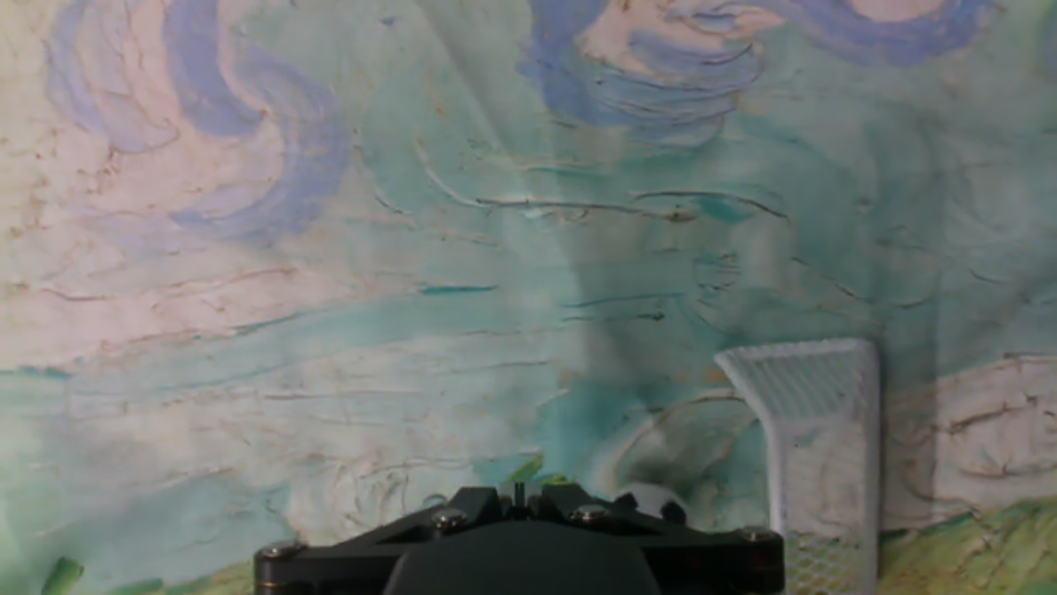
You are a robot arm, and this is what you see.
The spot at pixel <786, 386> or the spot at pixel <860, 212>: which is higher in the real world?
the spot at pixel <786, 386>

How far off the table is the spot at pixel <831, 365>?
around 1.7 centimeters

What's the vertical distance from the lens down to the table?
around 25.9 centimeters

